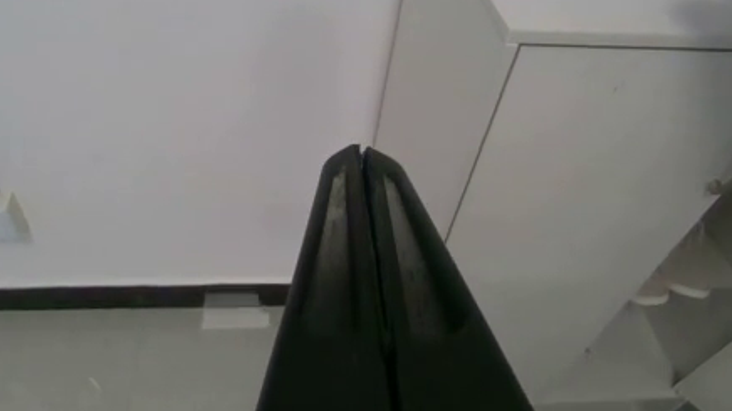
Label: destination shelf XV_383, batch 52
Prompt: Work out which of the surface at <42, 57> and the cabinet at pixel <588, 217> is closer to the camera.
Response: the cabinet at pixel <588, 217>

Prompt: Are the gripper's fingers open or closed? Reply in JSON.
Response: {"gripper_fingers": "closed"}

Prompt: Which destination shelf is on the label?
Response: The destination shelf is XV_383.

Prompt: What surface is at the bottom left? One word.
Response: Floor

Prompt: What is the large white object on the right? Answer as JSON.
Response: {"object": "cabinet"}

